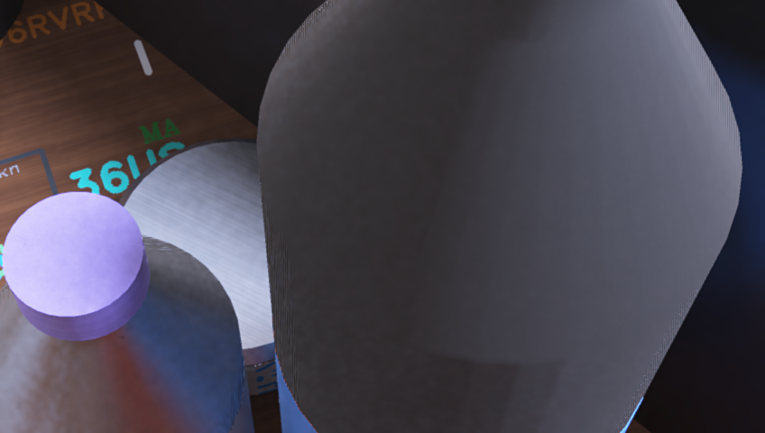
Comparing the surface at (604, 241) with the surface at (405, 420), the object at greater depth is the surface at (405, 420).
Measured from the camera, the bottle located at (114, 329) is 31 cm away.
Relative to the camera, the surface at (253, 384) is deeper than the surface at (68, 369) by 15 cm.
The surface at (303, 283) lies at roughly 25 cm from the camera.
Between the surface at (627, 184) and the surface at (727, 284), the one closer to the camera is the surface at (627, 184).
